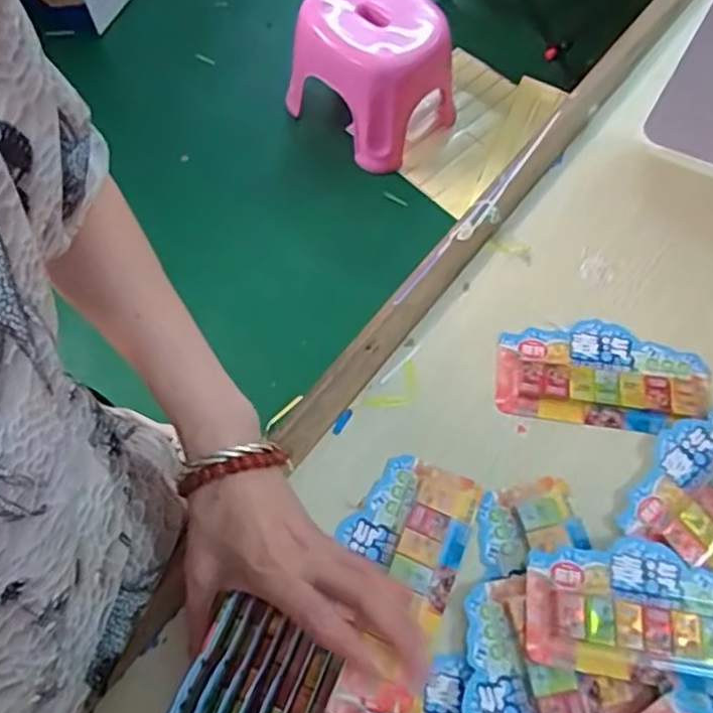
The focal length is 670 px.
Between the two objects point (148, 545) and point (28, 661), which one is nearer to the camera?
point (28, 661)

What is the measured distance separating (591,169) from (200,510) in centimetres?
41.7

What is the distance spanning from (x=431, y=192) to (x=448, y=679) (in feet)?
3.548

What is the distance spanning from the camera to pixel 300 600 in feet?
1.099

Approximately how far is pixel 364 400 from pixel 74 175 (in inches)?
9.55

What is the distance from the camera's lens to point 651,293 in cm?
51.5

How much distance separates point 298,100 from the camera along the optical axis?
136.0cm

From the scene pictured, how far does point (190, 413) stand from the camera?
38.9cm

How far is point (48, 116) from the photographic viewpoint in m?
0.281

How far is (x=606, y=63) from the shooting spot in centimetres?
60.5

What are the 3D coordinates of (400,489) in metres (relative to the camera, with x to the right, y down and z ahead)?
(0.029, 0.088, 0.451)

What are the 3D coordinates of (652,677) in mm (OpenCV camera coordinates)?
(168, 182, 398)

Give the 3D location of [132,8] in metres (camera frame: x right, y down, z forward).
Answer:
(-0.569, -0.885, 1.631)

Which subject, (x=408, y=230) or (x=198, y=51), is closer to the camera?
(x=408, y=230)

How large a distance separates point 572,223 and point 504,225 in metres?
0.057

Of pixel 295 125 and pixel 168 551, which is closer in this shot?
pixel 168 551

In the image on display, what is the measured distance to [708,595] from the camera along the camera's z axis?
419 mm

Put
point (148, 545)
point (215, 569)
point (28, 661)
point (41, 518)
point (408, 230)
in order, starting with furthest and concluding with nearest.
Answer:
point (408, 230) > point (148, 545) > point (215, 569) > point (28, 661) > point (41, 518)

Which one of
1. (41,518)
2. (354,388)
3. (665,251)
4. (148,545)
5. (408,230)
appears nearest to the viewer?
(41,518)

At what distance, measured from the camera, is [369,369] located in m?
0.485

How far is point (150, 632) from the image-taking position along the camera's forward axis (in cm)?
41.3

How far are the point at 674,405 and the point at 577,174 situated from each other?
20.8cm

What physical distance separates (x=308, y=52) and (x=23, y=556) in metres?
1.184
